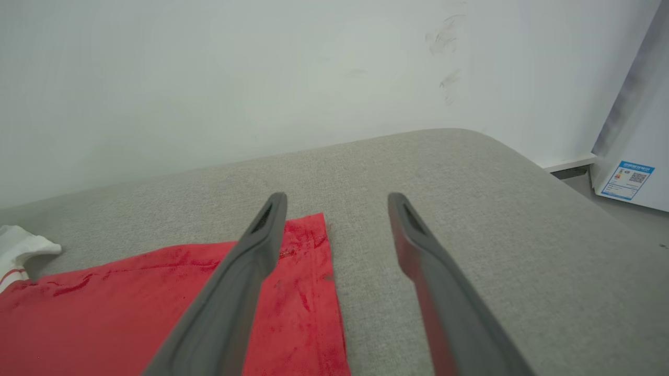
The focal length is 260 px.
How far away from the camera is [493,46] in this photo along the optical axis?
20.97 inches

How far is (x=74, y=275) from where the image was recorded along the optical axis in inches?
8.93

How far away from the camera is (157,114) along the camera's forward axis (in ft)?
1.640

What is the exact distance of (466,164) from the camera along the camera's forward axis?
1.055 ft

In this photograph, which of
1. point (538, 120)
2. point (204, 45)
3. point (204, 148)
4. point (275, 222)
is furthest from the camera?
point (538, 120)

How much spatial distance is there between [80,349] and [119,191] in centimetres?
26.7

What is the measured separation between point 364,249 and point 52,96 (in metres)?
0.637

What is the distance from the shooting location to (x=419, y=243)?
0.079 m

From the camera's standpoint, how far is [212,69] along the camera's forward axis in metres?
0.473

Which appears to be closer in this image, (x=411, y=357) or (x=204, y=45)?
(x=411, y=357)

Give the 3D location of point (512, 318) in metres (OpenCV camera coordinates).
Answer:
(0.121, 0.090, 0.167)

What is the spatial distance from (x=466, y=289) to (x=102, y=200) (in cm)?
46.4

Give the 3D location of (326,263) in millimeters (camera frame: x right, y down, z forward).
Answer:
(-5, 64, 206)

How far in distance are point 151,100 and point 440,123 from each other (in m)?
0.622

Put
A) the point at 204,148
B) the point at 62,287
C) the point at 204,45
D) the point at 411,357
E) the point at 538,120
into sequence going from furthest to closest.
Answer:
the point at 538,120
the point at 204,148
the point at 204,45
the point at 62,287
the point at 411,357

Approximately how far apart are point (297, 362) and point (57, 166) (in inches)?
27.25

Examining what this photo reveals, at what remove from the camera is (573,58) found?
0.576 meters

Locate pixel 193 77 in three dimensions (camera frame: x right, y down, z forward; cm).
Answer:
(-26.0, -20.2, 47.4)

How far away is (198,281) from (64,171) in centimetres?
58.1

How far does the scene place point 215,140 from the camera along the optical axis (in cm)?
54.7

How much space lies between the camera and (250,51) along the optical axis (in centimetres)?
46.7

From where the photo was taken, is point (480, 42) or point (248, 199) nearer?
point (248, 199)
